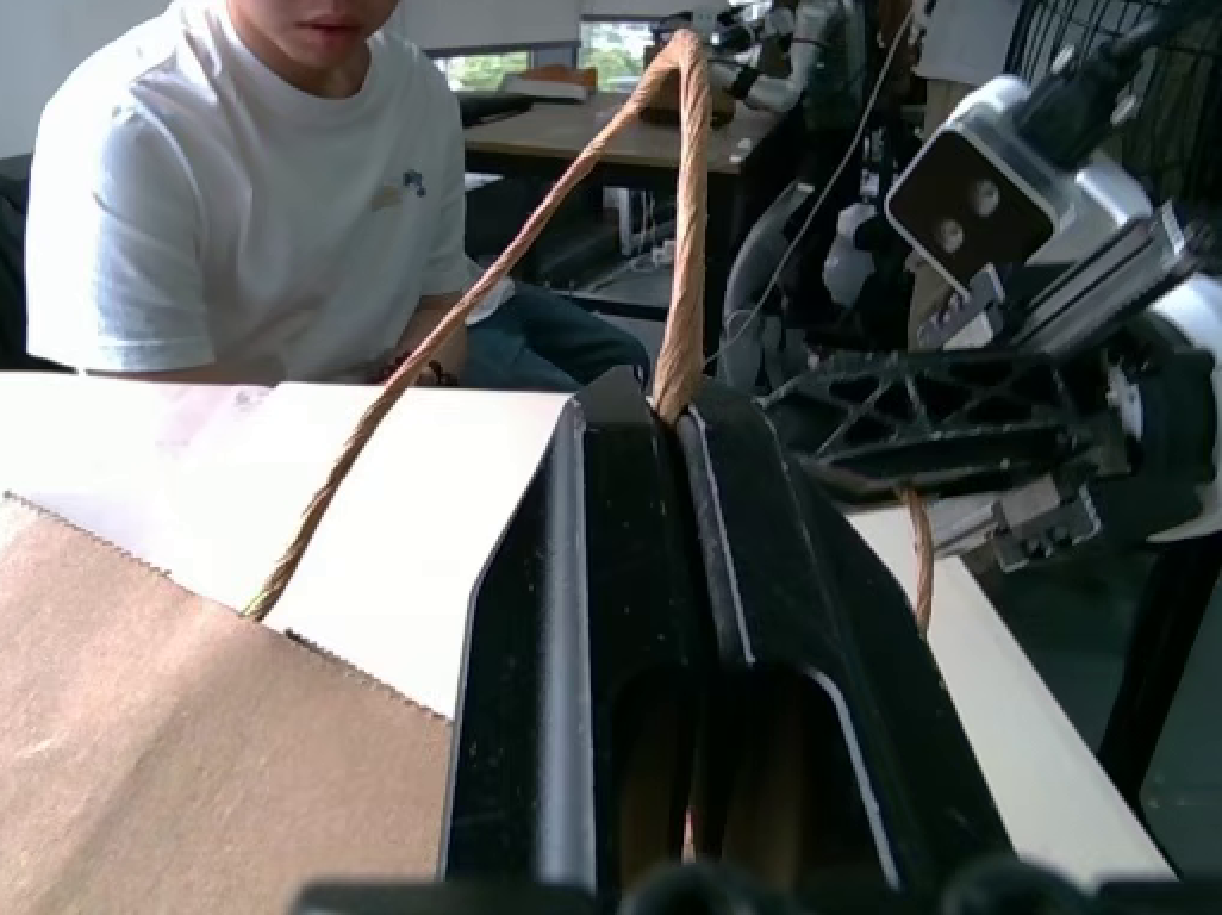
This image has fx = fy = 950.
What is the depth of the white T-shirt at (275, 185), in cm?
90.6
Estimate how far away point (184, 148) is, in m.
0.788
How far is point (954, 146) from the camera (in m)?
0.235
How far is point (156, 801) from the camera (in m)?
0.109
